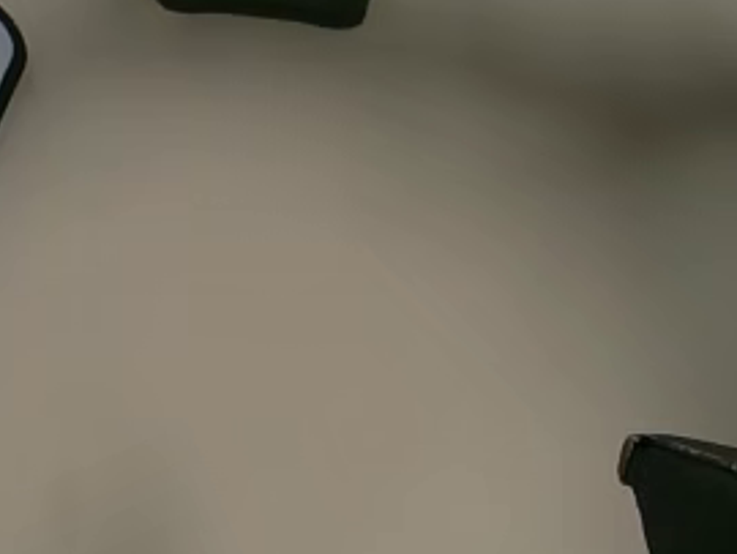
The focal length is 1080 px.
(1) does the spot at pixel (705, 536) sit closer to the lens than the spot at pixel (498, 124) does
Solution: yes
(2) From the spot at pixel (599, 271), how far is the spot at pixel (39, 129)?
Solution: 16.2 centimeters
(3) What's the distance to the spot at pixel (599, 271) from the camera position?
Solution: 30.8 centimeters
